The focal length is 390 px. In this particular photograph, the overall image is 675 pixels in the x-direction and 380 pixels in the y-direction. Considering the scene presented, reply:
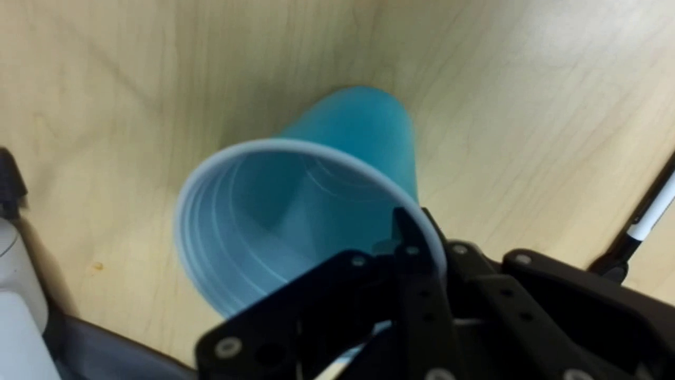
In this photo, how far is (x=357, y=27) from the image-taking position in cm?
20.9

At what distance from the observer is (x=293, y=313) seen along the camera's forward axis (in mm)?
96

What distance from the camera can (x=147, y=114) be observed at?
235 mm

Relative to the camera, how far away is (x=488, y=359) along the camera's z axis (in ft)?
0.277

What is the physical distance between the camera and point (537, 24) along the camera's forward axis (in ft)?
0.672

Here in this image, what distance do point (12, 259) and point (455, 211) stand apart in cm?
29.2

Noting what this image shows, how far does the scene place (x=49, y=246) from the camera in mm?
286

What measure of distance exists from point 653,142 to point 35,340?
1.353 ft

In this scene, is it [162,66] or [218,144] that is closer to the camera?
[162,66]

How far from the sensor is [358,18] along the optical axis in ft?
0.679

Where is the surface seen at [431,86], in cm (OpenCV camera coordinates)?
(5.2, -6.1, 22.2)

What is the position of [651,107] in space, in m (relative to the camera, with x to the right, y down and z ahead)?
(0.177, -0.048, 0.221)

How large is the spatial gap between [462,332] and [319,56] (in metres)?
0.170

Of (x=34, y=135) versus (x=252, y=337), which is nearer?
(x=252, y=337)

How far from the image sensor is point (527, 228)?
10.29 inches

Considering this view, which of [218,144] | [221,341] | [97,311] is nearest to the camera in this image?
[221,341]

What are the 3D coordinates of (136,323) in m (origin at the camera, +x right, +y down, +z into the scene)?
(-0.170, 0.109, 0.322)

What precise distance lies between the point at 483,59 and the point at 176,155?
193 mm

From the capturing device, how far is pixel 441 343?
7.8cm

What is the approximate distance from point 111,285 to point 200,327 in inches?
3.01

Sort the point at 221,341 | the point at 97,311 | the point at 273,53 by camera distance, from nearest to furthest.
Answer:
the point at 221,341 < the point at 273,53 < the point at 97,311

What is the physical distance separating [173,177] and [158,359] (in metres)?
0.180

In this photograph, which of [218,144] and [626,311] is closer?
[626,311]
